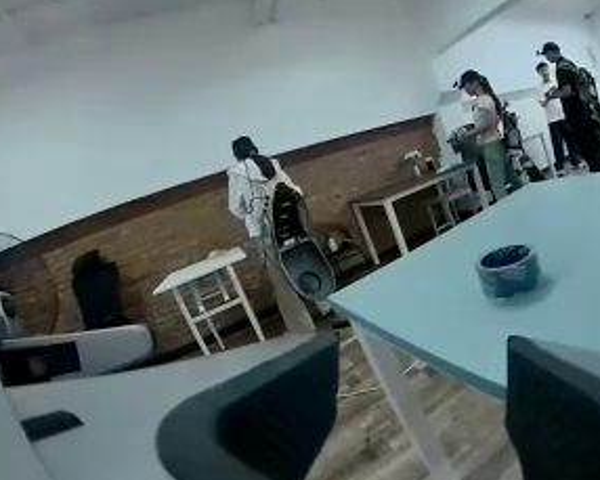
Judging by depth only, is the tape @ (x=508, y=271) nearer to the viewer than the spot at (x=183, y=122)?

Yes

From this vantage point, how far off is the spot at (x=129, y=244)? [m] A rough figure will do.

2.9 meters

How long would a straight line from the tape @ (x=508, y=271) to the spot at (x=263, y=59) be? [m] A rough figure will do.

3.2 meters

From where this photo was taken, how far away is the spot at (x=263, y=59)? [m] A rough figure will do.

3.0 meters

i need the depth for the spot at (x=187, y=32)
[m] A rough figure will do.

2.8 meters

